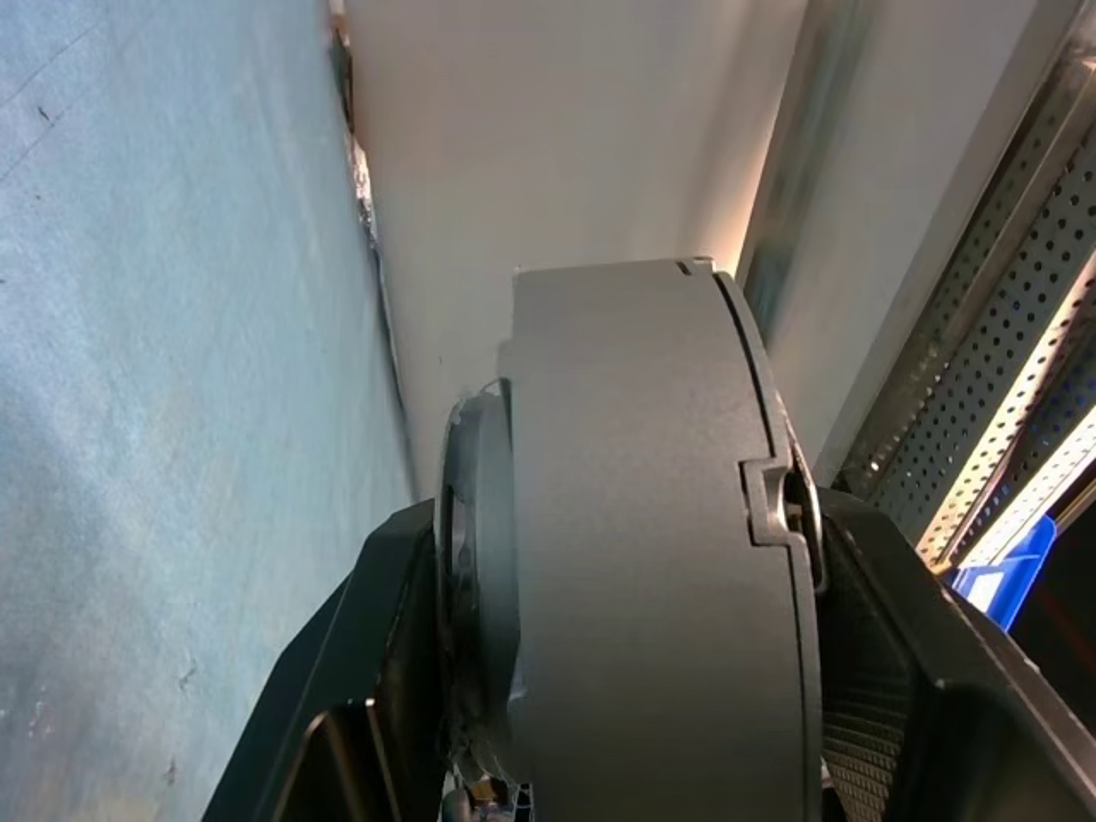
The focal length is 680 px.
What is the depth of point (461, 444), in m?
0.09
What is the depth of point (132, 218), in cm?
22.2
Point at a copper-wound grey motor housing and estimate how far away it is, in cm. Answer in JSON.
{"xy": [629, 634], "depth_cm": 6.6}
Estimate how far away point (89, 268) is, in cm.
19.4
